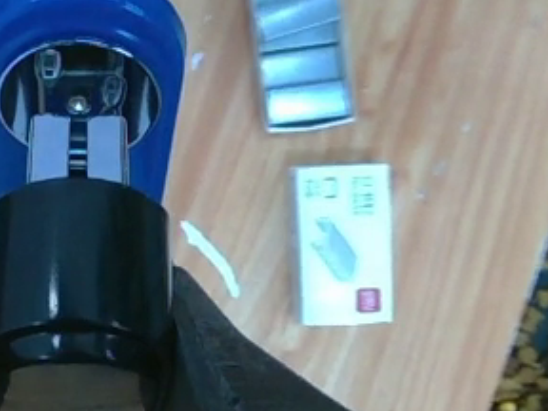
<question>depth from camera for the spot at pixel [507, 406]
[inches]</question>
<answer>Roughly 13 in.</answer>
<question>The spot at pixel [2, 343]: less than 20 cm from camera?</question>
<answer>Yes.</answer>
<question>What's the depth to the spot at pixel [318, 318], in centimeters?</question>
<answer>Roughly 29 cm.</answer>
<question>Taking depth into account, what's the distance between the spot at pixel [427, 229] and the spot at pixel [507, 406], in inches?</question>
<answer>Roughly 3 in.</answer>
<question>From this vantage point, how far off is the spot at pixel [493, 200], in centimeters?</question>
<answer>Roughly 31 cm.</answer>
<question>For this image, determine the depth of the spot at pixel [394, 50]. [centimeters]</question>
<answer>Roughly 31 cm.</answer>
